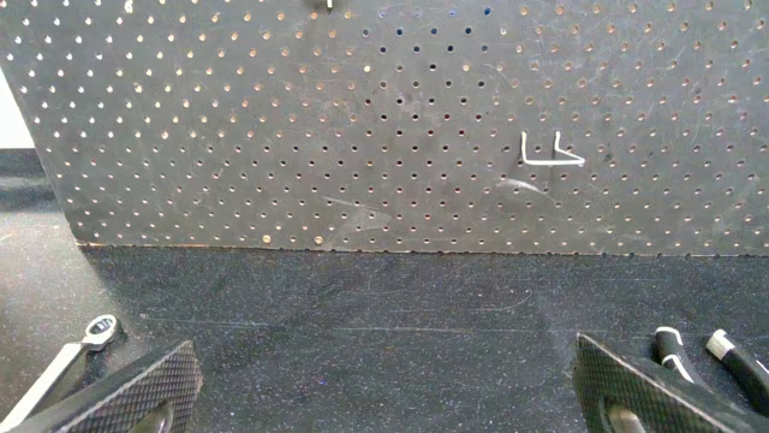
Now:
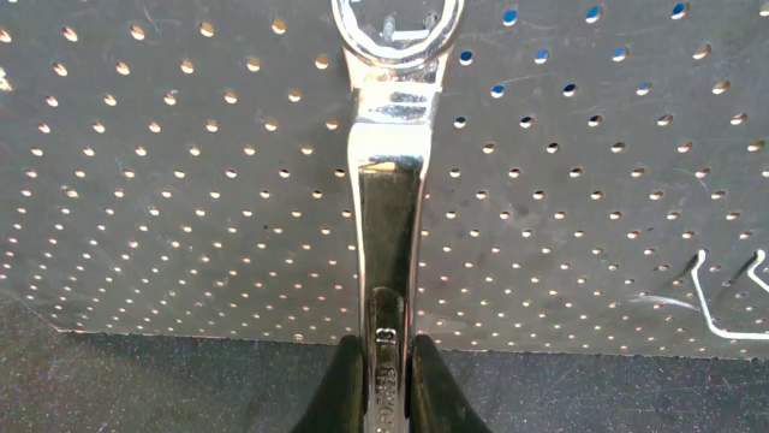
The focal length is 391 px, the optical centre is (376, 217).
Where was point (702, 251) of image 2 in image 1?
[523, 132]
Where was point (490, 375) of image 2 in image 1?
[411, 264]
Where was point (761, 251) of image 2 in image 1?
[557, 132]
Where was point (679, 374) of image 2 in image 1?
[551, 262]
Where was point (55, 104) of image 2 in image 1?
[151, 22]
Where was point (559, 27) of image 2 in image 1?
out of view
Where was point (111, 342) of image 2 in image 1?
[117, 250]
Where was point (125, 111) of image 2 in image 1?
[188, 26]
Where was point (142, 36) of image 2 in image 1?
out of view
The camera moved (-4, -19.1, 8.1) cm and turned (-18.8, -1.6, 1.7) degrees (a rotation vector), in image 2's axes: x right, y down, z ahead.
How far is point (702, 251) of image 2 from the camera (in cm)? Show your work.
Match in image 1: (523, 132)
Lens distortion: small
Without the rotation = (523, 132) rotated by (18.8, 1.6, -1.7) degrees = (553, -26)
Disparity in y = -26 - 251 = -277 px
Pixels from centre = -26 - 217 = -243 px
Depth = (focal length * move down - pixels from centre * move ahead) / disparity = (391 * (-19.1) - (-243) * 8.1) / (-277) = (-7468.1 - (-1968.3)) / (-277) = -5499.8 / (-277) = 19.9 cm
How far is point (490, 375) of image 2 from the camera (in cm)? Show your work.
Match in image 1: (411, 264)
Lens distortion: small
Without the rotation = (411, 264) rotated by (18.8, 1.6, -1.7) degrees = (422, 133)
Disparity in y = 133 - 375 = -242 px
Pixels from centre = 133 - 217 = -84 px
Depth = (focal length * move down - pixels from centre * move ahead) / disparity = (391 * (-19.1) - (-84) * 8.1) / (-242) = (-7468.1 - (-680.4)) / (-242) = -6787.7 / (-242) = 28.0 cm
